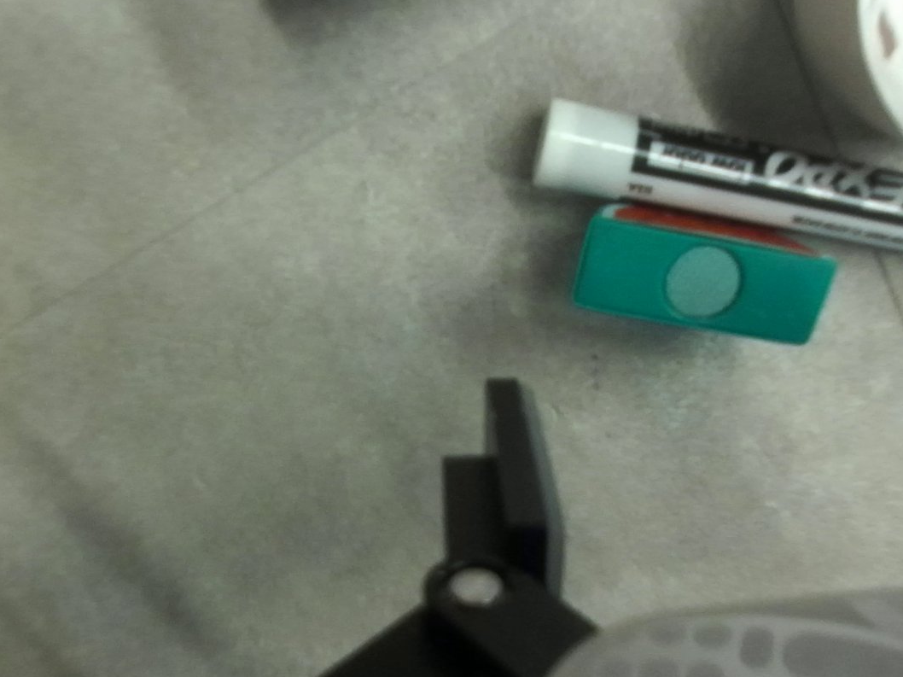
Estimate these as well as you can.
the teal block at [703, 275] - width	2.3 cm
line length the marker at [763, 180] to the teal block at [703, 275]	2.3 cm
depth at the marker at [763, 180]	19.0 cm
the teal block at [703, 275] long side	5.2 cm
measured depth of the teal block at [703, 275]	19.1 cm
